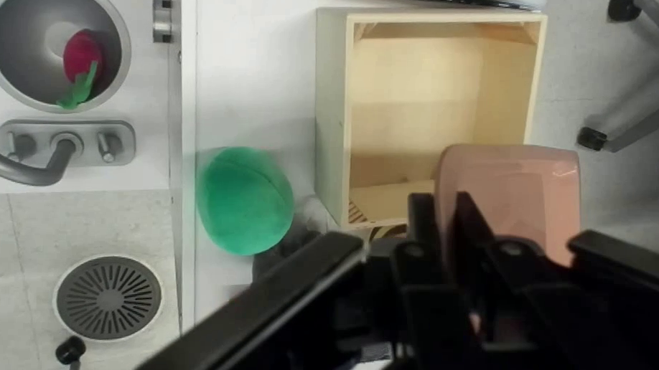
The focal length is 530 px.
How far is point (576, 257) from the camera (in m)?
0.12
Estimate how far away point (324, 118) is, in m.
0.35
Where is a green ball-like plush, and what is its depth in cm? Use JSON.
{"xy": [245, 204], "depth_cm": 31.1}
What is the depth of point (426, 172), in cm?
41.2
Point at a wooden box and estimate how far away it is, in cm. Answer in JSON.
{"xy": [427, 75], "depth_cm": 38.4}
